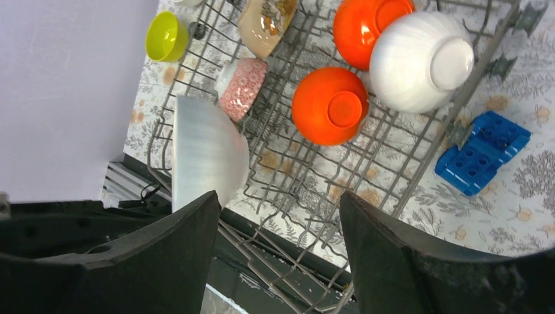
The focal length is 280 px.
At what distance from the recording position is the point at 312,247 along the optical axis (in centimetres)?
45.5

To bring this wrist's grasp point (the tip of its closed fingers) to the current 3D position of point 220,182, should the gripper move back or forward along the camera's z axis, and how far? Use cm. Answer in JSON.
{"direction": "forward", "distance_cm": 8.4}

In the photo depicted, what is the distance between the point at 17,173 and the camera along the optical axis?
637 millimetres

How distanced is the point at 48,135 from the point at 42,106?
0.069 metres

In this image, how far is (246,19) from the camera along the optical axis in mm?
430

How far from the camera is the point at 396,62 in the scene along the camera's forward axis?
1.000 ft

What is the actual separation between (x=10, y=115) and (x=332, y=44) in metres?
0.684

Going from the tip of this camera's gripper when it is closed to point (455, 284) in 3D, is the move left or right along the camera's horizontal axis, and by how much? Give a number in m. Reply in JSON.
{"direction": "right", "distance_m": 0.032}

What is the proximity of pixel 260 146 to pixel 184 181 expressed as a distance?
31.4 centimetres

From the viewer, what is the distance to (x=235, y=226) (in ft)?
1.790

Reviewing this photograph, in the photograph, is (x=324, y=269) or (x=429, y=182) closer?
(x=429, y=182)

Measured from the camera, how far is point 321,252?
0.446 meters

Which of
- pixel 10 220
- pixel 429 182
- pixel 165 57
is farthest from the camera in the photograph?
pixel 165 57

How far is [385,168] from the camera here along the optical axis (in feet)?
1.295

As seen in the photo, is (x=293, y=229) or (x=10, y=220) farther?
(x=293, y=229)

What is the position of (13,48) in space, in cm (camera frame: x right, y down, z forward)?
(-54.8, -23.0, 57.6)

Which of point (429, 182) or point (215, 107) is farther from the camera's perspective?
point (429, 182)

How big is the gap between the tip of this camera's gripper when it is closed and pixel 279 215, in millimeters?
350

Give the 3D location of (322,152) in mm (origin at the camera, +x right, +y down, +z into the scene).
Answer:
(69, -13, 457)

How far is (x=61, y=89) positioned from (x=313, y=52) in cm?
60.2

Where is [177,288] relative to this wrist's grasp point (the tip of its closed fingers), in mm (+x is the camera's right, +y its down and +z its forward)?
(-32, 22, -60)

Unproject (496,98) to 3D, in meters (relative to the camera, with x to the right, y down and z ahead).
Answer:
(0.265, -0.076, 0.343)

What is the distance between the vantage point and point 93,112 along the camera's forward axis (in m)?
0.731

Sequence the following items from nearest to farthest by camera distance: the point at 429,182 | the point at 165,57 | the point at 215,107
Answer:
the point at 215,107 → the point at 429,182 → the point at 165,57

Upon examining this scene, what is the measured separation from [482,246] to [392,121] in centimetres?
19.1

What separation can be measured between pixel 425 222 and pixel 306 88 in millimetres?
238

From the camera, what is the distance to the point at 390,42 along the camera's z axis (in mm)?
308
